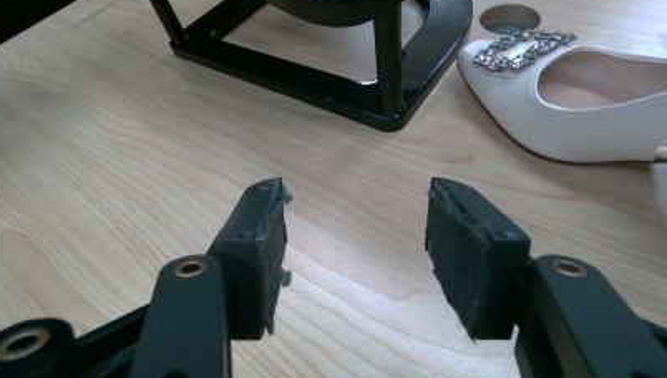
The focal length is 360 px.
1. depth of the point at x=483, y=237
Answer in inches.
around 2.8 in
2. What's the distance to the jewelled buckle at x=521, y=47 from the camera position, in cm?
around 23.1 cm
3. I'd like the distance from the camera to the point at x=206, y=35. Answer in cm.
around 36.3 cm
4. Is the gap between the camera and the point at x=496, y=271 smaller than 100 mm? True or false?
true
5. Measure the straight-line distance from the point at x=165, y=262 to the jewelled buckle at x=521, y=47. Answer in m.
around 0.267 m
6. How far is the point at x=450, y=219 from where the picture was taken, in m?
around 0.086 m
